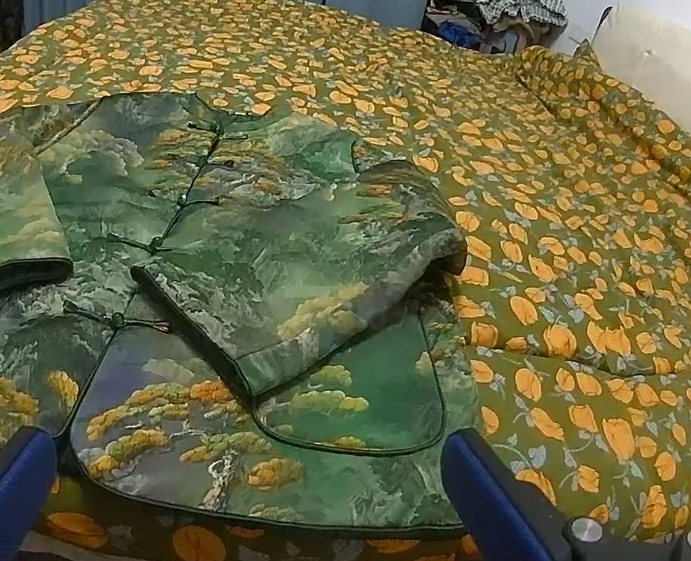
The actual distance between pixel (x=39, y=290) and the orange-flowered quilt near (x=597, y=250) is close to 763 mm.
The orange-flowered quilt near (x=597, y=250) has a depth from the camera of 690 mm.
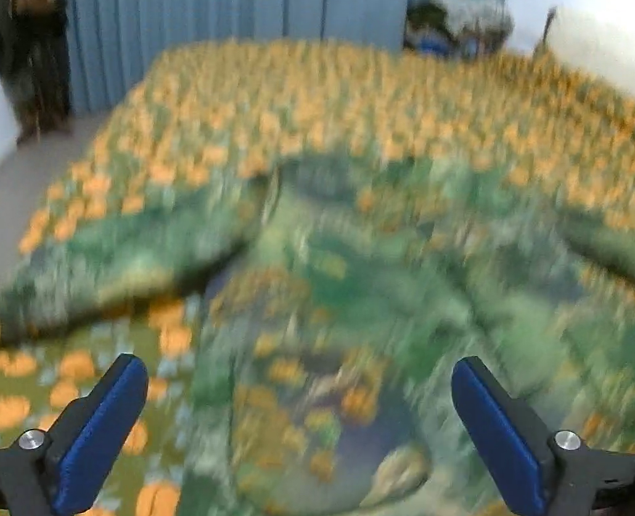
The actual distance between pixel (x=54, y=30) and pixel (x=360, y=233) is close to 2180 mm.
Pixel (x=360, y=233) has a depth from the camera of 470 mm.
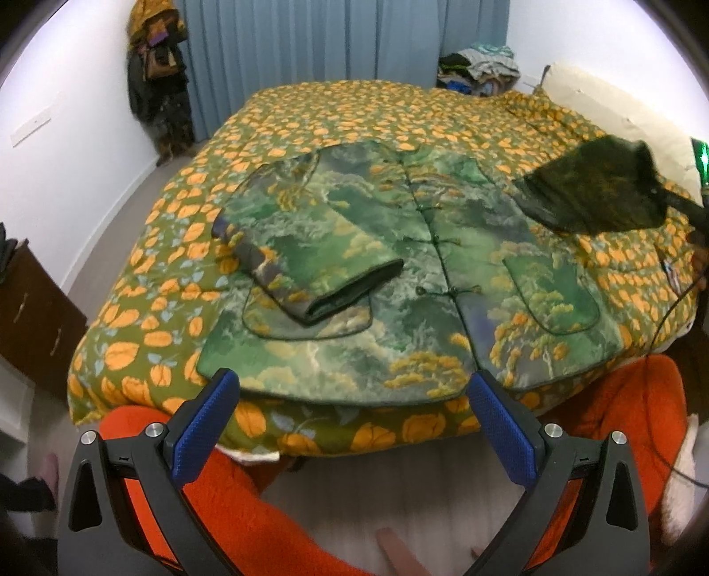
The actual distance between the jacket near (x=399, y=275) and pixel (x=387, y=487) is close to 564 mm.
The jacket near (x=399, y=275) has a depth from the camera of 321 mm.
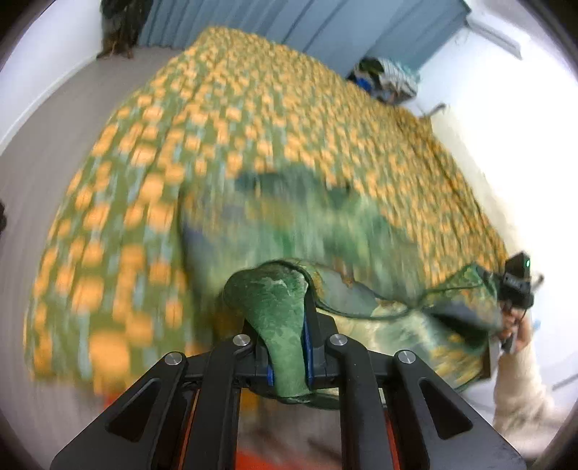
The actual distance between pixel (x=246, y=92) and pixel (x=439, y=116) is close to 1811 mm.
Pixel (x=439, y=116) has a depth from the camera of 1420 mm.
